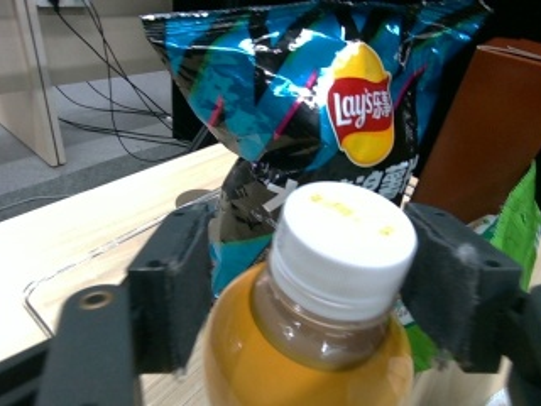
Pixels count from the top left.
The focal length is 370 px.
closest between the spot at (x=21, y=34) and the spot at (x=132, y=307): spot at (x=132, y=307)
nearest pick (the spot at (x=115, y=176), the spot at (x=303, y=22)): spot at (x=303, y=22)
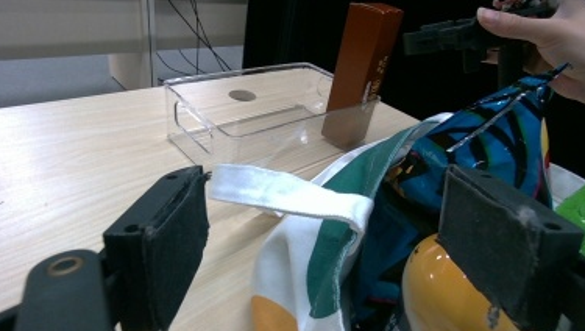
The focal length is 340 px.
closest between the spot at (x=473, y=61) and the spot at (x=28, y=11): spot at (x=473, y=61)
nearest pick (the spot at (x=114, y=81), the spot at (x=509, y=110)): spot at (x=509, y=110)
